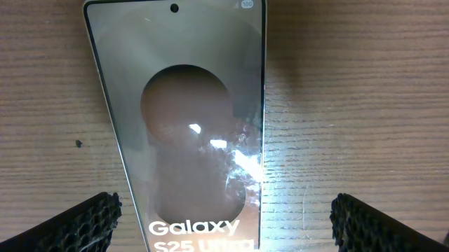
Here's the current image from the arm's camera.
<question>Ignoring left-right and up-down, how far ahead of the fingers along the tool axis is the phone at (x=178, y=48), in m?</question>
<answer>0.035 m</answer>
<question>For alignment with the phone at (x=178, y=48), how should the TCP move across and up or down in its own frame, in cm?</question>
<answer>2.0 cm to the left / 5.9 cm up</answer>
